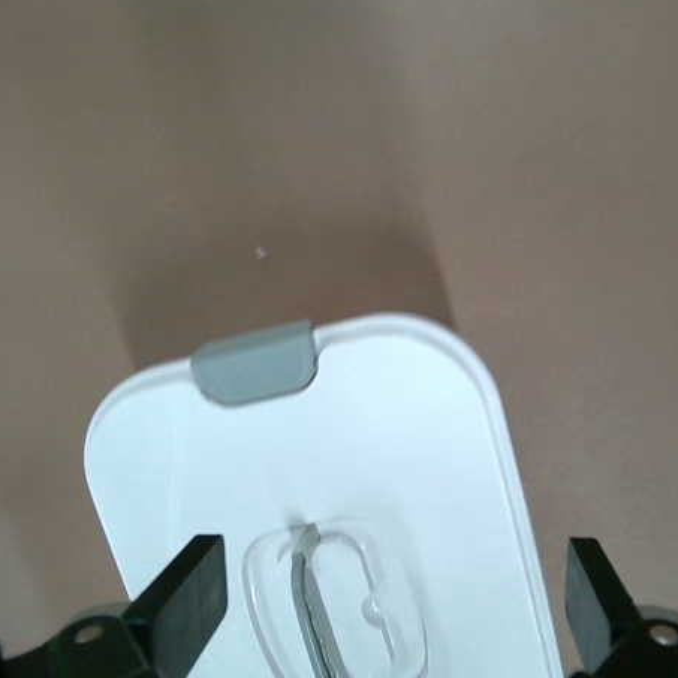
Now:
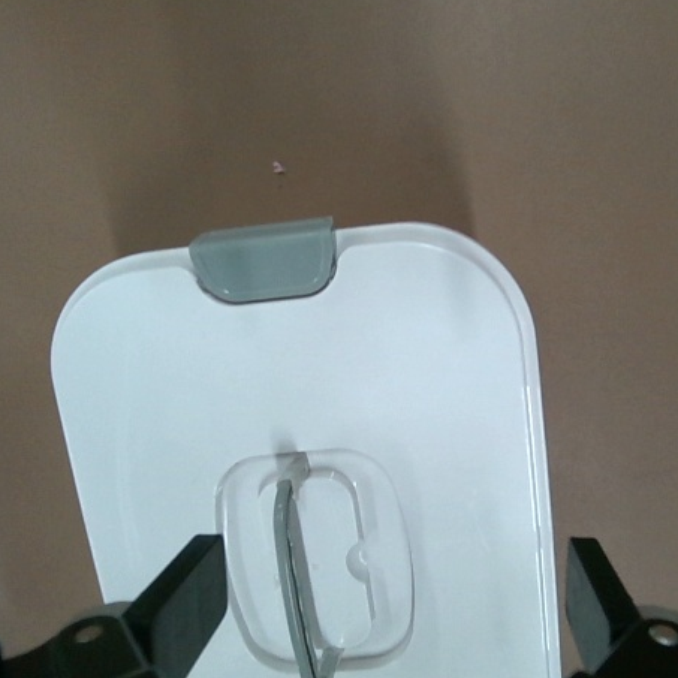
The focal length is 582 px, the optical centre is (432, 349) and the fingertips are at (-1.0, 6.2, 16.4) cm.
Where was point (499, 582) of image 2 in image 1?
[498, 616]
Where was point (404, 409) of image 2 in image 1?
[394, 477]
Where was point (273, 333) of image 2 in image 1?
[271, 426]
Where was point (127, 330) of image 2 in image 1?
[147, 438]
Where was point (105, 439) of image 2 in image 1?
[140, 532]
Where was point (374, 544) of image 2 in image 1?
[384, 593]
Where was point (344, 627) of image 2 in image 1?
[369, 668]
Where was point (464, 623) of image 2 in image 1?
[473, 653]
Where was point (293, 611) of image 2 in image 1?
[316, 657]
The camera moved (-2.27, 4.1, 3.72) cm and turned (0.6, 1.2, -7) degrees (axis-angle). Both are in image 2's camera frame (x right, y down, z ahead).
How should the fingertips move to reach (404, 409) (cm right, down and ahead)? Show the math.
Match in image 1: (394, 477)
Lens distortion: small
With the camera's turn undone = (394, 477) rotated by (-0.6, -1.2, 7) degrees = (366, 477)
Parallax in y = 477 - 409 = 68 px
Pixels from centre = 477 - 349 = 128 px
Depth = (focal length * move down - pixels from centre * move ahead) / parallax = (582 * 4.1 - 128 * 3.72) / 68 = (2386.2 - 476.16) / 68 = 1910.04 / 68 = 28.1 cm
Right of the camera = (x - centre x) * depth / focal length = (404 - 432) * 28.1 / 582 = -1.4 cm
Down from the camera = (y - centre y) * depth / focal length = (409 - 349) * 28.1 / 582 = 2.9 cm
From the fingertips = (right, down, depth) - fingertips = (-1.4, 2.9, 28.1) - (-1.0, 6.2, 16.4) = (-0.4, -3.3, 11.7) cm
If I closed now, would that point be between the fingertips? no
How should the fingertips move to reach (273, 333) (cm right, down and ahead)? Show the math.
Match in image 1: (271, 426)
Lens distortion: small
With the camera's turn undone = (271, 426) rotated by (-0.6, -1.2, 7) degrees = (249, 412)
Parallax in y = 412 - 333 = 79 px
Pixels from centre = 412 - 349 = 63 px
Depth = (focal length * move down - pixels from centre * move ahead) / parallax = (582 * 4.1 - 63 * 3.72) / 79 = (2386.2 - 234.36) / 79 = 2151.84 / 79 = 27.2 cm
Right of the camera = (x - centre x) * depth / focal length = (273 - 432) * 27.2 / 582 = -7.4 cm
Down from the camera = (y - centre y) * depth / focal length = (333 - 349) * 27.2 / 582 = -0.7 cm
From the fingertips = (right, down, depth) - fingertips = (-7.4, -0.7, 27.2) - (-1.0, 6.2, 16.4) = (-6.4, -6.9, 10.8) cm
If I closed now, would that point be between the fingertips? no
